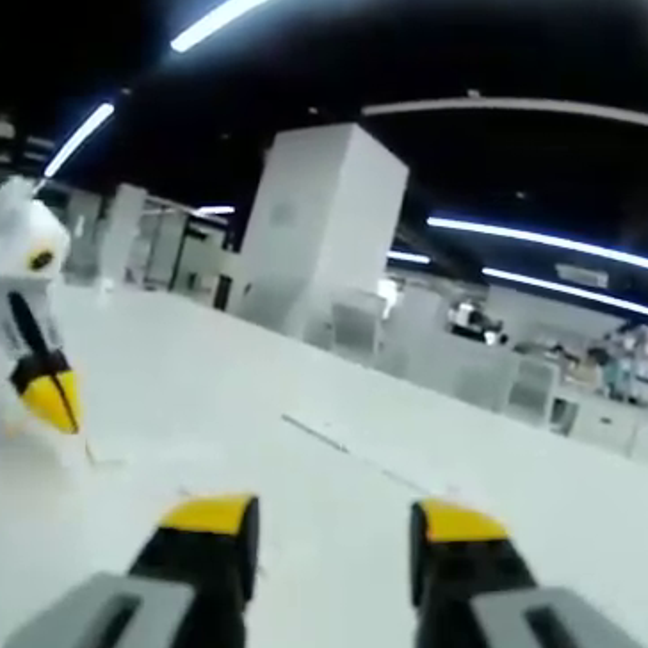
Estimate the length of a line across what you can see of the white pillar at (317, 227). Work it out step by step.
True size ~ 124.8 cm
Edges: (254, 210), (389, 248)
Size in the image = sqrt((389 - 254)**2 + (248 - 210)**2) = 140 px
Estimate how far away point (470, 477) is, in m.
0.41
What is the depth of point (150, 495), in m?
0.23
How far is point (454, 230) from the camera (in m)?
4.28
